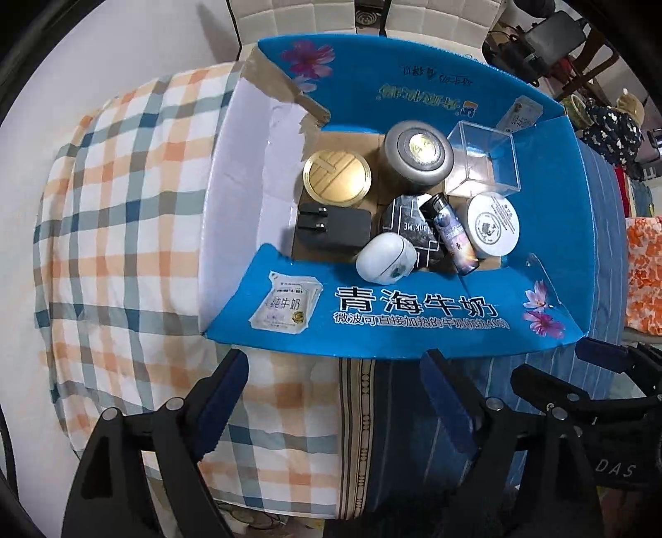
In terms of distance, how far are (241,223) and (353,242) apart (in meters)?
0.090

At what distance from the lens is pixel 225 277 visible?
0.170 m

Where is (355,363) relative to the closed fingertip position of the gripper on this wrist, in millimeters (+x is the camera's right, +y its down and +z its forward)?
(25, 51, 109)

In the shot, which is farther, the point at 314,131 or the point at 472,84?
the point at 314,131

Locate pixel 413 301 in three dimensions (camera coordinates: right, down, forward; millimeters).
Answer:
(64, 20, 188)

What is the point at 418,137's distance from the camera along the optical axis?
0.626 feet

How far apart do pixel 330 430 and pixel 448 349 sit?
17.3cm

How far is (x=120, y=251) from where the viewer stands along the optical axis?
0.249 metres

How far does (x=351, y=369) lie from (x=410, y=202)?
0.169 metres

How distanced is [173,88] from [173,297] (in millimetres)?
314

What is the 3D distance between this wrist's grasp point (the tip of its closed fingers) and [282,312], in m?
0.049

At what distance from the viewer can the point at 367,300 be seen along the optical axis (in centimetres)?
18.6

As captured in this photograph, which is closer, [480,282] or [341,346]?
[341,346]

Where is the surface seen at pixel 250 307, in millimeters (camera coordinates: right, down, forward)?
(-54, 22, 168)

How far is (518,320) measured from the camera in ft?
0.543

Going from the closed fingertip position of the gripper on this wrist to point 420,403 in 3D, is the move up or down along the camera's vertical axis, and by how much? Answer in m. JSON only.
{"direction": "down", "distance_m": 0.108}

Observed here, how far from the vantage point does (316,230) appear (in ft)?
0.670

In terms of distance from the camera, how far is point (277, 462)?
9.51 inches

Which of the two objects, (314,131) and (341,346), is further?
(314,131)

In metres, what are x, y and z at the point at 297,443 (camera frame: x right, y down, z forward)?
(-0.037, 0.189, 0.241)

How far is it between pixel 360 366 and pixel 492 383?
20.0 centimetres

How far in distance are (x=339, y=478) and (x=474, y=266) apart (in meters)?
0.282

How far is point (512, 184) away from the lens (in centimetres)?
20.9

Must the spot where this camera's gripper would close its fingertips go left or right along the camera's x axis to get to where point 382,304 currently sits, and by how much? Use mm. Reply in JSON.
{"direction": "right", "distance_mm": 38}

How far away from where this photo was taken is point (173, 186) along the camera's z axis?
25.2cm
